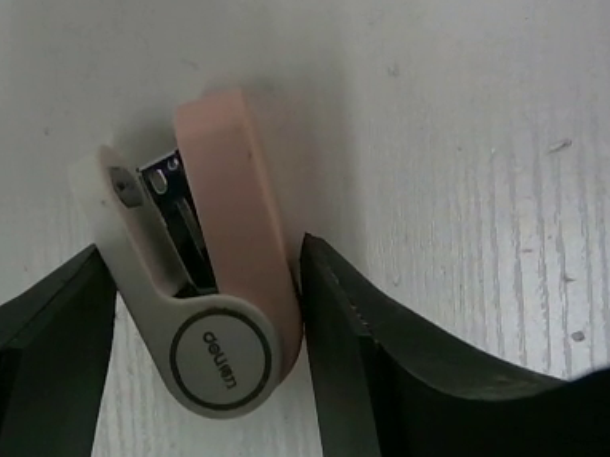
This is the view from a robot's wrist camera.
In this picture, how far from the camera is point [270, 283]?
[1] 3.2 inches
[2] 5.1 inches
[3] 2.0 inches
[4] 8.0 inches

2

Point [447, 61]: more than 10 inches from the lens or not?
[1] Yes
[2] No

2

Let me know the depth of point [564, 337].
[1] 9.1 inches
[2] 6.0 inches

2

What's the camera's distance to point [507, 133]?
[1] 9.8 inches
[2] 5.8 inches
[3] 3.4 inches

2

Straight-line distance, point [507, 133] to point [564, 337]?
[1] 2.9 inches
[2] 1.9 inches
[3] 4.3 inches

2

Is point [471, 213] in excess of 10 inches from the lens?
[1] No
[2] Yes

1

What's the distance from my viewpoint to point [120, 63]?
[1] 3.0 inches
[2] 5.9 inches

2

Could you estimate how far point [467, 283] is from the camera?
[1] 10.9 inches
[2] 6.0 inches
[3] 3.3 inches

2

